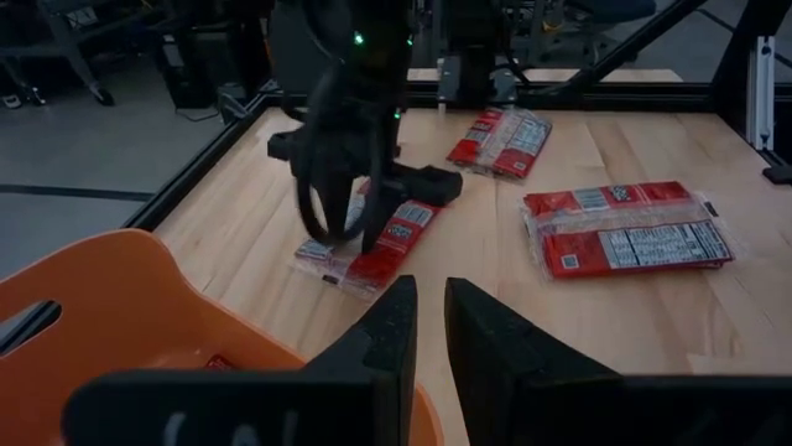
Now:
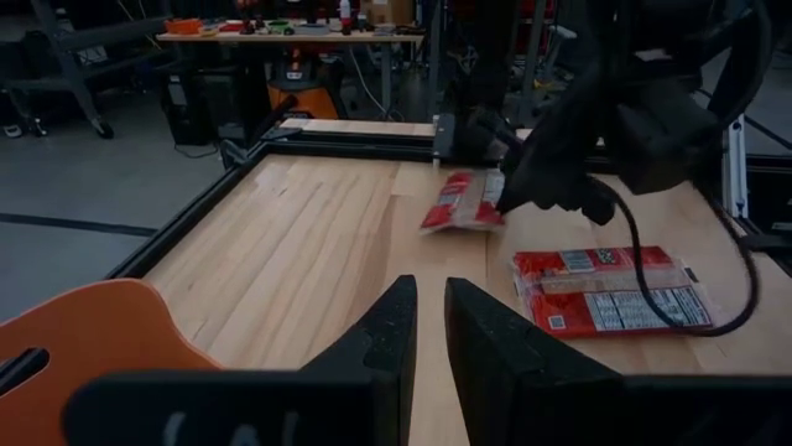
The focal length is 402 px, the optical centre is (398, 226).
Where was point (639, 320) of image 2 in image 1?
[655, 256]
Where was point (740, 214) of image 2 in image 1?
[764, 147]
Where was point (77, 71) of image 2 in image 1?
[68, 35]
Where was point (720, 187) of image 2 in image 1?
[744, 119]
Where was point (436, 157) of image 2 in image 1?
[441, 102]
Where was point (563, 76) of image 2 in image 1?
[574, 16]
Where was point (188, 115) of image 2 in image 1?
[187, 77]
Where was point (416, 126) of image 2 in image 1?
[419, 72]
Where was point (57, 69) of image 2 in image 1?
[48, 35]
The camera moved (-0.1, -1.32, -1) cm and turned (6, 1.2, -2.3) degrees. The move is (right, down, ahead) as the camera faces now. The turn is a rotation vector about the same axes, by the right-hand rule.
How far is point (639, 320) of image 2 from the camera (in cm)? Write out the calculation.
Same point in image 1: (655, 256)
Lens distortion: small
With the camera's turn undone = (655, 256) rotated by (-6, -1.2, 2.3) degrees = (645, 308)
Shift in y = 308 - 320 = -12 px
Pixels from centre = 308 - 226 = 82 px
Depth = (focal length * move down - pixels from centre * move ahead) / shift = (402 * (-1.32) - 82 * (-1)) / (-12) = (-530.64 - (-82)) / (-12) = -448.64 / (-12) = 37.4 cm
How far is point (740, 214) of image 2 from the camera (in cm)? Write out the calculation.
Same point in image 1: (764, 147)
Lens distortion: small
With the camera's turn undone = (764, 147) rotated by (-6, -1.2, 2.3) degrees = (746, 205)
Shift in y = 205 - 214 = -9 px, too small to triangulate
Depth by eye: about 53.4 cm
